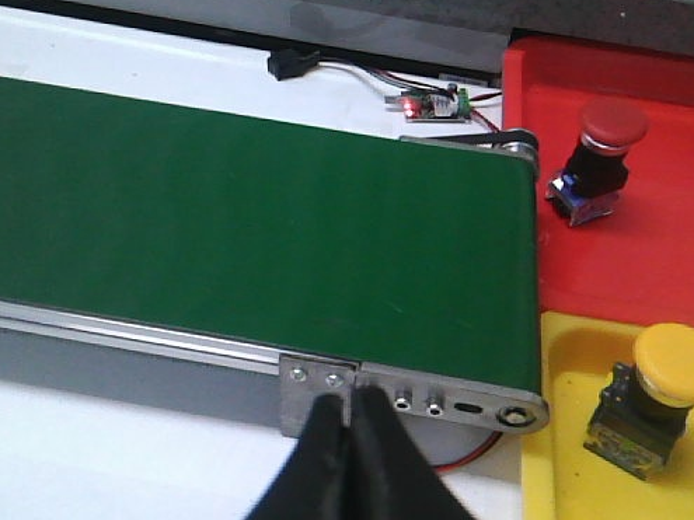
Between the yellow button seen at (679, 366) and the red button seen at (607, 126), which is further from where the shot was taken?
The red button is further.

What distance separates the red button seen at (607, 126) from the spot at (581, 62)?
Around 5.8 inches, point to point.

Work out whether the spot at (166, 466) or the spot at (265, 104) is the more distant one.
Looks like the spot at (265, 104).

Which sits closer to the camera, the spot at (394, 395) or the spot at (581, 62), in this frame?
That's the spot at (394, 395).

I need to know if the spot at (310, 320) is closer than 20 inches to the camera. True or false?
true

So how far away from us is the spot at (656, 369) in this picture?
I'd say 11.2 inches.

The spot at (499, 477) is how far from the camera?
Depth: 13.1 inches.

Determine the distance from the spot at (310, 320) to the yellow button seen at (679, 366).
Roughly 6.1 inches in a straight line.

